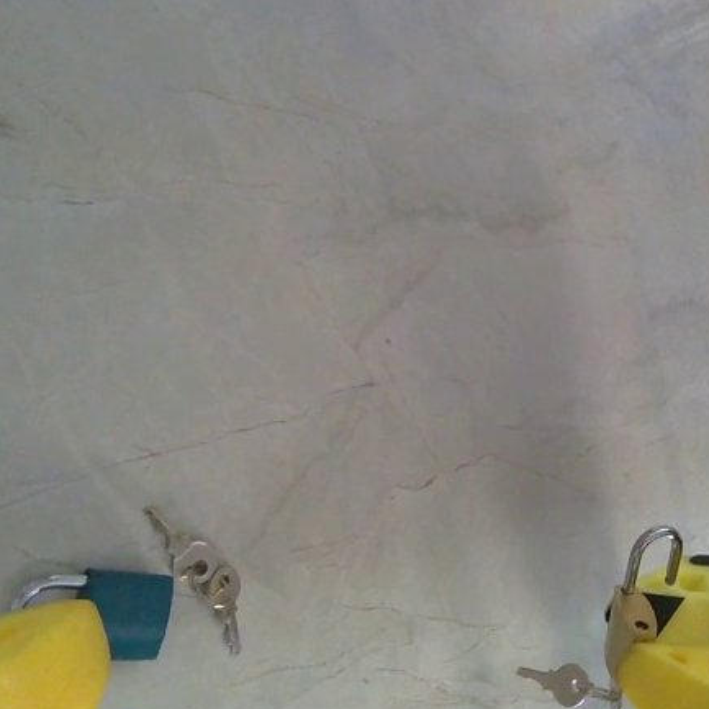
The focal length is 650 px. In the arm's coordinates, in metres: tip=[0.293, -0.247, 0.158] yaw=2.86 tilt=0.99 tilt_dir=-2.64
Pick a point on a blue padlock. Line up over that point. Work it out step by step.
Blue padlock: at (133, 601)
Where the gripper would land: (83, 574)
Offset right in the image: about 0.012 m
Offset up in the image: about -0.009 m
Image right, in the arm's axes = (cos(yaw), sin(yaw)) = (cos(2.86), sin(2.86)) = (-0.961, 0.278)
Image up, in the arm's axes = (-sin(yaw), cos(yaw)) = (-0.278, -0.961)
Move = offset right * image right + offset up * image up = 0.012 * (-0.961, 0.278) + (-0.009) * (-0.278, -0.961) = (-0.009, 0.012) m
Target = tip + move = (0.293, -0.247) + (-0.009, 0.012) = (0.284, -0.235) m
Length of the move = sqrt((-0.009)^2 + 0.012^2) = 0.015 m
Already lined up (within 0.02 m)? 0.015 < 0.02, so yes
